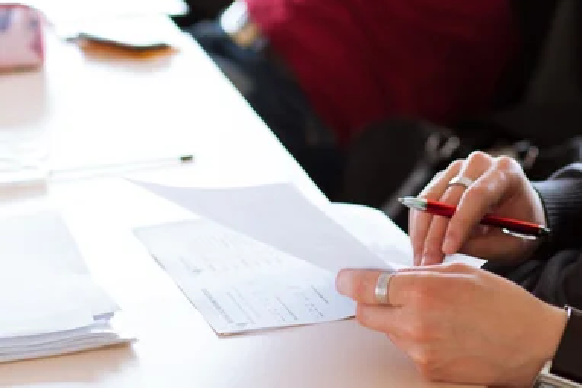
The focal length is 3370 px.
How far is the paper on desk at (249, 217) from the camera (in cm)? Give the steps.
Opposite edges: (141, 183), (388, 268)
Real size ≈ 18.1 cm
Apparent size = sqrt((388 - 141)^2 + (268 - 183)^2) = 261 px
Distance = focal length * real size / apparent size = 3370 * 18.1 / 261 = 233.7 cm
